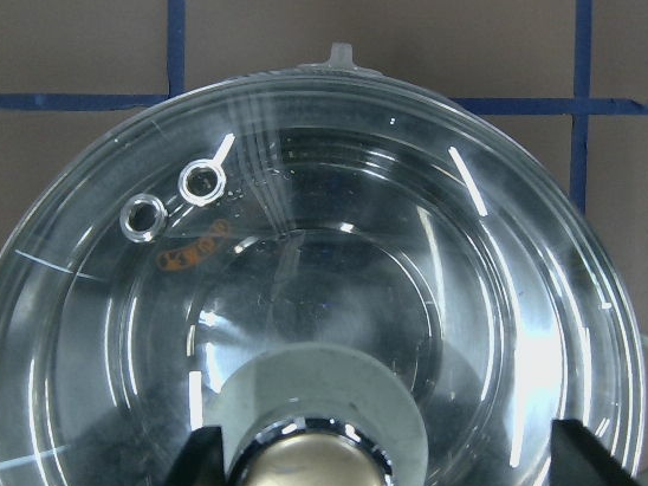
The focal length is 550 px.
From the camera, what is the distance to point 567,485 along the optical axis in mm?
134

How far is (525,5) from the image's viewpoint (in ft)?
1.04

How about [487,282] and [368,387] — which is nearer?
[368,387]

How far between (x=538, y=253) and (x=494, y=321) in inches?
1.44

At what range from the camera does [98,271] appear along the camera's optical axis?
0.21 meters

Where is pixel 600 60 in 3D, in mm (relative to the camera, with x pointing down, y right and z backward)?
(-110, 166, -319)

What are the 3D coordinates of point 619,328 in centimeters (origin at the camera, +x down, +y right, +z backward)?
(3.1, 10.7, -19.3)

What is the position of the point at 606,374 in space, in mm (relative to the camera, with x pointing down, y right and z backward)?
(49, 105, -199)

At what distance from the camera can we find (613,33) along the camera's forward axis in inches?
12.51

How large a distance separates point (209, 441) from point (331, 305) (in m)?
0.10

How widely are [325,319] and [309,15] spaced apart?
0.609 ft

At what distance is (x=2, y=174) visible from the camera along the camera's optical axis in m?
0.33

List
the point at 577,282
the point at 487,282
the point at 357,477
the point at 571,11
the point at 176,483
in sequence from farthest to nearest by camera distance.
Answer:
the point at 571,11 → the point at 487,282 → the point at 577,282 → the point at 357,477 → the point at 176,483

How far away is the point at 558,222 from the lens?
0.19 m

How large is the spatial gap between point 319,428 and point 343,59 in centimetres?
14.8

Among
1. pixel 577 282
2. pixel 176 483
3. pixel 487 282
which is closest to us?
pixel 176 483

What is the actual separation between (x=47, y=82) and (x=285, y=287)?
204mm

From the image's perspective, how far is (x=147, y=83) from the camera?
32.2 centimetres

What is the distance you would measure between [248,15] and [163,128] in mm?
157

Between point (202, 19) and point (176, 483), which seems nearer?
point (176, 483)

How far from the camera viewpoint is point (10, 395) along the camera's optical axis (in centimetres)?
19.5

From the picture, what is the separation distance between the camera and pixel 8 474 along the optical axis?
19.4 centimetres
